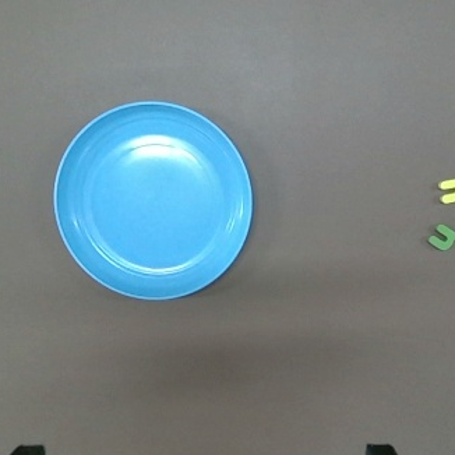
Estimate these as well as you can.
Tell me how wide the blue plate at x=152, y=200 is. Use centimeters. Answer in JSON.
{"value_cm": 19.8}

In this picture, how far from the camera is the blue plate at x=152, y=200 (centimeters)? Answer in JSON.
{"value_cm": 55.6}

